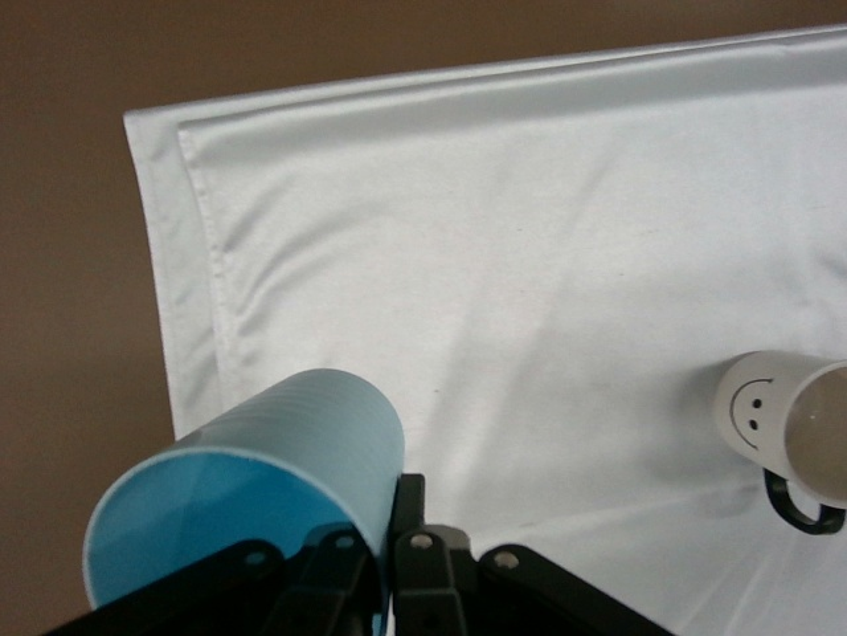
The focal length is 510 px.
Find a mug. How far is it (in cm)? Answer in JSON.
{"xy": [781, 400], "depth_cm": 32.6}
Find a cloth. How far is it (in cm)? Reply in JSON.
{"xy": [539, 248], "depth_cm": 39.9}
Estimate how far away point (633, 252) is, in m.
0.398
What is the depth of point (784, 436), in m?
0.323
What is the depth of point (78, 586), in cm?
42.2
